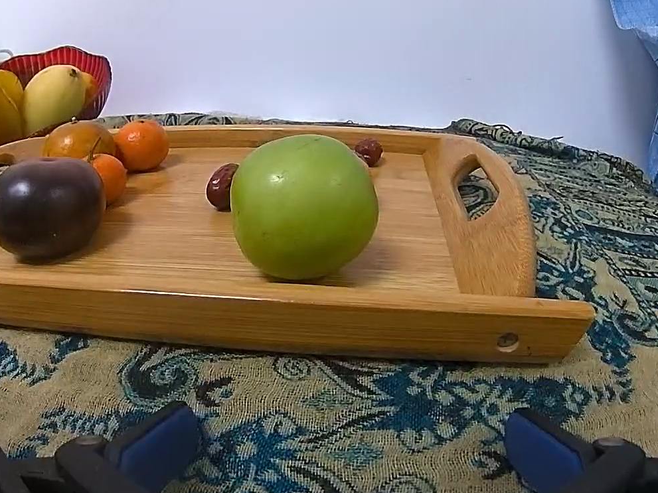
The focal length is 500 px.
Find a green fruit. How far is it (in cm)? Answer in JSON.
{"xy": [304, 194], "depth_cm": 17.6}
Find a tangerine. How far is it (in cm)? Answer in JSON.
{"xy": [142, 140], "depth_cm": 31.7}
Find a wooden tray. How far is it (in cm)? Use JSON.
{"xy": [164, 287], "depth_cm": 16.7}
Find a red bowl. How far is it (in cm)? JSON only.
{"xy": [34, 63], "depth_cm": 53.5}
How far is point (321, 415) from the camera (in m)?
0.160
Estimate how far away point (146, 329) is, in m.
0.177
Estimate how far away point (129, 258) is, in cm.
22.3
